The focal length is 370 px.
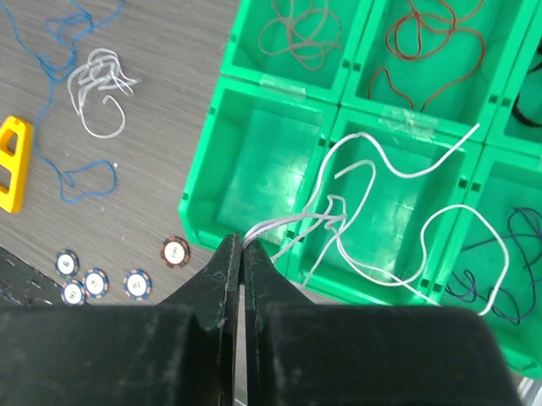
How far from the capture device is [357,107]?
32.6 cm

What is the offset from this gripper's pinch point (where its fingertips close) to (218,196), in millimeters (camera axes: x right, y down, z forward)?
(-51, -25, 281)

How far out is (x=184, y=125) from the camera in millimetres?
451

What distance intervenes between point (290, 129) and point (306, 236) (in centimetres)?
13.9

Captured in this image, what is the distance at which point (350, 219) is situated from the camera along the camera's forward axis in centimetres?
40.6

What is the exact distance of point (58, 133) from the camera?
49.4cm

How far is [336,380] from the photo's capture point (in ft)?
0.102

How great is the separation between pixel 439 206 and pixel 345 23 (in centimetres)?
22.1

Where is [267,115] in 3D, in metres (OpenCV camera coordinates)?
(-0.005, -0.101, 0.425)

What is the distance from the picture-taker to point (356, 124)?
0.332 metres

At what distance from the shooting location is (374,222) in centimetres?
40.0

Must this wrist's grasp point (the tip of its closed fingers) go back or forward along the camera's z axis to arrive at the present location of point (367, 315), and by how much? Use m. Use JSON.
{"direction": "back", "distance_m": 0.114}

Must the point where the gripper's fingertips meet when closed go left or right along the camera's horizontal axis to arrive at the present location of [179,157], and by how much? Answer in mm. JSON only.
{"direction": "left", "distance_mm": 102}

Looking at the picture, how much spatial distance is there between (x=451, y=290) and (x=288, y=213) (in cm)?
18.3

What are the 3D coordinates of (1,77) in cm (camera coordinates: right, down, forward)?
(-40.0, -18.7, 51.6)

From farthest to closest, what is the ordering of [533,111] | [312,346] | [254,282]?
[533,111] > [254,282] > [312,346]

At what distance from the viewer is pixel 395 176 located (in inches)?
15.56

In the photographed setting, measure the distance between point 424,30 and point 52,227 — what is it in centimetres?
52.7

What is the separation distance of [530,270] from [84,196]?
52.2 centimetres

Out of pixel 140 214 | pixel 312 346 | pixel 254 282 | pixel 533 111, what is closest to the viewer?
pixel 312 346

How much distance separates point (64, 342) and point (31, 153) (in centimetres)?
58.1

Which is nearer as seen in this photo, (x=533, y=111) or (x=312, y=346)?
(x=312, y=346)

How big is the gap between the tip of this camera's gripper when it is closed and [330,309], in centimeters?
11.6

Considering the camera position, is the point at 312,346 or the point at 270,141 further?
the point at 270,141

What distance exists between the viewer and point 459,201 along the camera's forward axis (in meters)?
0.311

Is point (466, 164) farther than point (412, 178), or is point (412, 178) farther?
point (412, 178)

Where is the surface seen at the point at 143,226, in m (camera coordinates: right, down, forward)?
(-0.165, 0.030, 0.466)
